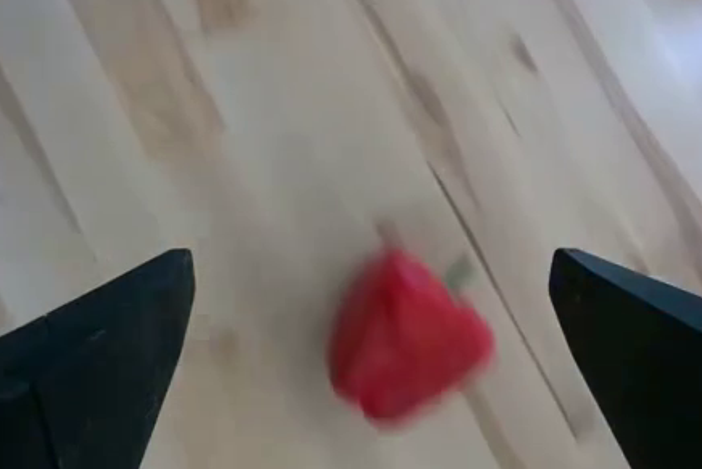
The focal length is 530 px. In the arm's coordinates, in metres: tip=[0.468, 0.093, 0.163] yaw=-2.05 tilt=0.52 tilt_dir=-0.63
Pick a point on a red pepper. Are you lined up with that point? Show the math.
Red pepper: pixel (411, 339)
Spot straight below the gripper: (332, 276)
Error right in the image ~ 0.029 m
Error up in the image ~ -0.025 m
Image right, in the arm's axes = (cos(yaw), sin(yaw)) = (cos(-2.05), sin(-2.05)) = (-0.461, -0.887)
Image up, in the arm's axes = (-sin(yaw), cos(yaw)) = (0.887, -0.461)
Move = error right * image right + error up * image up = 0.029 * (-0.461, -0.887) + (-0.025) * (0.887, -0.461) = (-0.036, -0.014) m
Target = tip + move = (0.468, 0.093) + (-0.036, -0.014) = (0.432, 0.079) m
Length of the move = sqrt((-0.036)**2 + (-0.014)**2) = 0.039 m
Lined up (within 0.02 m)? 0.039 >= 0.02, so no
